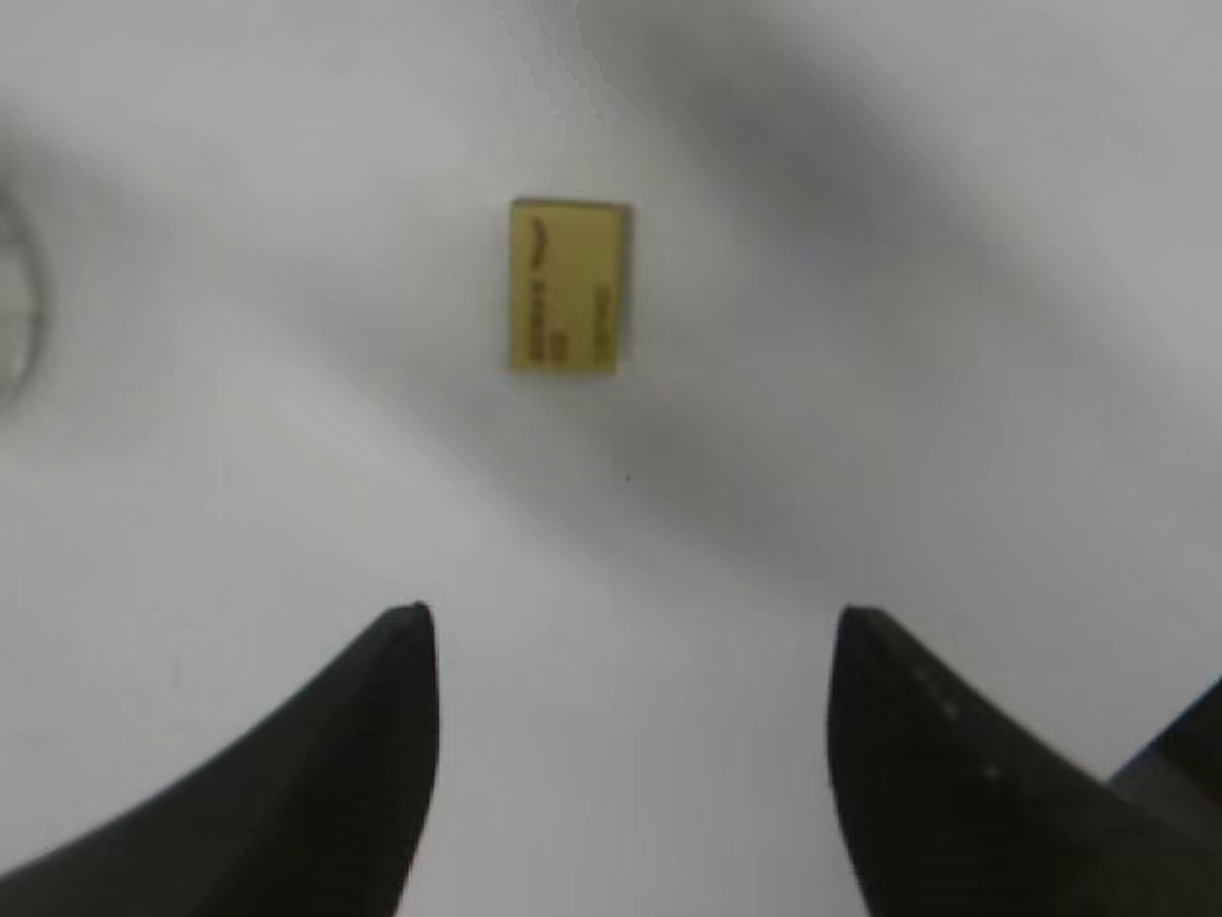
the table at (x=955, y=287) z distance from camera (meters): 0.188
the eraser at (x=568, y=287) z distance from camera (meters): 0.176
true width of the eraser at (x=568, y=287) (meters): 0.022
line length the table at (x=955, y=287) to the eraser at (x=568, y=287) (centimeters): 7.8
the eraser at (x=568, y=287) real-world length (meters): 0.032
